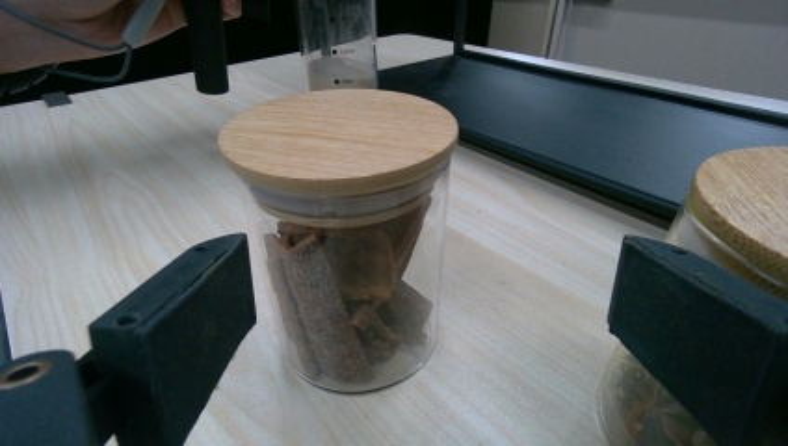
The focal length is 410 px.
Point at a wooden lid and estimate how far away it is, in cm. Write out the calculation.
Location: (331, 144)
Endpoints: (220, 143), (454, 143)
Size in the image = 454 - 220 = 234 px
Real size ≈ 6.3 cm
Depth = focal length * real size / size in the image = 410 * 6.3 / 234 = 11.0 cm
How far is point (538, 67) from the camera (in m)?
0.45
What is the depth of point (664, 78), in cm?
142.8
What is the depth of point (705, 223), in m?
0.09
